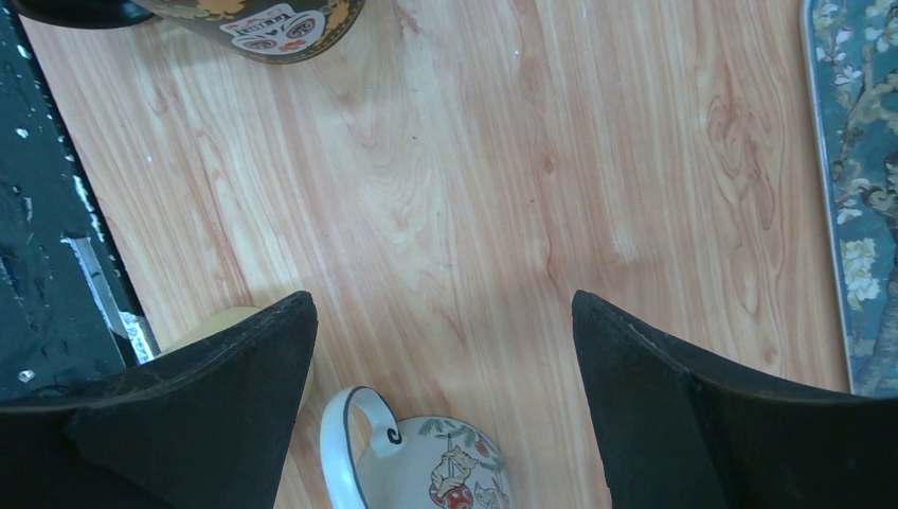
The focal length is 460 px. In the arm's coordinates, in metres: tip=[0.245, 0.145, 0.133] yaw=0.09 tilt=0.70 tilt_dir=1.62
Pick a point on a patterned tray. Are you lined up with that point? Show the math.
Patterned tray: at (849, 25)
Going straight down, the gripper lands at: (429, 245)
Error right in the picture ≈ 0.221 m
Error up in the picture ≈ 0.117 m
Picture right, in the arm's axes = (cos(yaw), sin(yaw)) = (cos(0.09), sin(0.09)) = (0.996, 0.090)
Picture up, in the arm's axes = (-sin(yaw), cos(yaw)) = (-0.090, 0.996)
Move = error right · picture right + error up · picture up = 0.221 · (0.996, 0.090) + 0.117 · (-0.090, 0.996) = (0.210, 0.136) m
Goal = tip + move = (0.245, 0.145) + (0.210, 0.136) = (0.455, 0.281) m
Length of the move = √(0.210² + 0.136²) = 0.250 m
Lined up (within 0.02 m)? 0.250 ≥ 0.02, so no
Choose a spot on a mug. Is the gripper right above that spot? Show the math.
Mug: at (431, 463)
Going straight down, the gripper lands at: (429, 245)
Error right in the picture ≈ 0.000 m
Error up in the picture ≈ -0.111 m
Picture right, in the arm's axes = (cos(yaw), sin(yaw)) = (cos(0.09), sin(0.09)) = (0.996, 0.090)
Picture up, in the arm's axes = (-sin(yaw), cos(yaw)) = (-0.090, 0.996)
Move = error right · picture right + error up · picture up = 0.000 · (0.996, 0.090) + (-0.111) · (-0.090, 0.996) = (0.010, -0.111) m
Goal = tip + move = (0.245, 0.145) + (0.010, -0.111) = (0.255, 0.034) m
Length of the move = √(0.010² + (-0.111)²) = 0.111 m
Lined up (within 0.02 m)? 0.111 ≥ 0.02, so no
